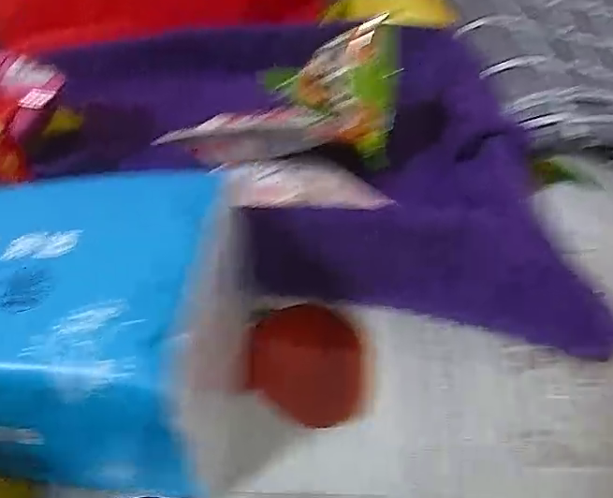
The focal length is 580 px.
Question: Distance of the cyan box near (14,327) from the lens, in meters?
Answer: about 0.134 m

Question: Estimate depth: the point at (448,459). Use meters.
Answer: about 0.164 m

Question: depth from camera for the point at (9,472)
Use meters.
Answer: about 0.157 m

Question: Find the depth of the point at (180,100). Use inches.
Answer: about 13.5 in

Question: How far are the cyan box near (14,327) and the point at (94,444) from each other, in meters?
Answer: about 0.038 m

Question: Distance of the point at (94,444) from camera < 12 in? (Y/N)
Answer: Y

